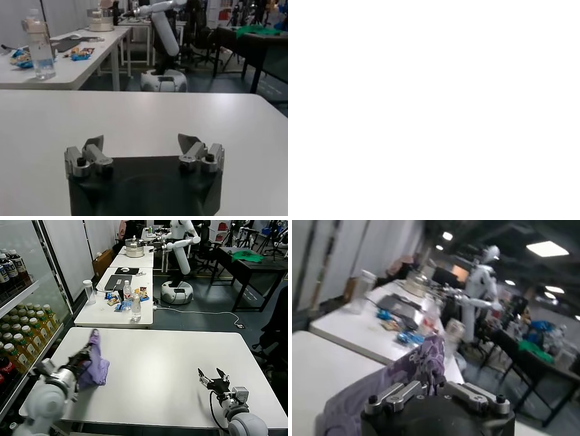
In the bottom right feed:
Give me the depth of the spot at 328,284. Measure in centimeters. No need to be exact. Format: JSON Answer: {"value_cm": 227}
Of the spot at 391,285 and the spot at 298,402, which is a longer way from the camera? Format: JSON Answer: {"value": "spot at 391,285"}
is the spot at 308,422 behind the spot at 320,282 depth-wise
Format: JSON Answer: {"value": false}
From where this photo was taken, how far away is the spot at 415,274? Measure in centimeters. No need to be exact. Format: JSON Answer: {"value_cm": 220}
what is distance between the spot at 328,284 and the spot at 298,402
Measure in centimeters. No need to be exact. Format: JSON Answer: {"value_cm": 231}
